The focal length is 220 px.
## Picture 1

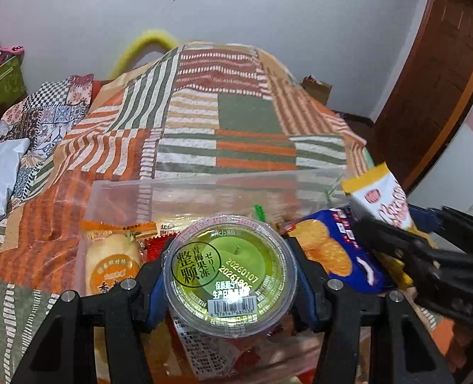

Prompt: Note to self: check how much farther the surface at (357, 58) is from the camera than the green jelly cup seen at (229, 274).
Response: 129.2 cm

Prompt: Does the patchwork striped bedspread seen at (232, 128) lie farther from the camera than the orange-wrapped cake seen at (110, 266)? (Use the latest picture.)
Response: yep

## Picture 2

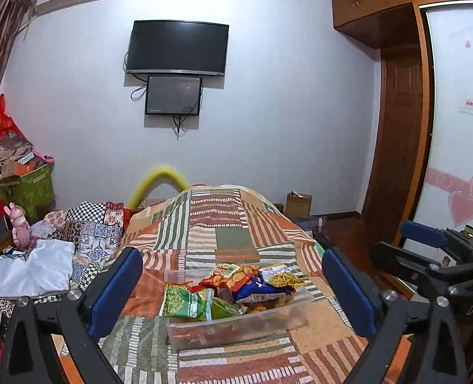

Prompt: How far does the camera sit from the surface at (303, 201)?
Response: 167.7 cm

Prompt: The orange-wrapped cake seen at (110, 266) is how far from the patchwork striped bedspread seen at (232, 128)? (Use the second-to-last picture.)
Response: 28.6 cm

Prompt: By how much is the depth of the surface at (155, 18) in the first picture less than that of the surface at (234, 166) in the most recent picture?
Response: 86.6 cm

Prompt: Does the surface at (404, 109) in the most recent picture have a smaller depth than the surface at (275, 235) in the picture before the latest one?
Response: nope

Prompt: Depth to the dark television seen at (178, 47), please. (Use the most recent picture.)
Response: 128.4 cm

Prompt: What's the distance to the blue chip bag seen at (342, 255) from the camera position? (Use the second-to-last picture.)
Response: 10.8 cm

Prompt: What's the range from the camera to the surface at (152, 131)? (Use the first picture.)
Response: 29.5 cm

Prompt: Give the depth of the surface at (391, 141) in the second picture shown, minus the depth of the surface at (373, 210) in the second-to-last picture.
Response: 165.5 cm

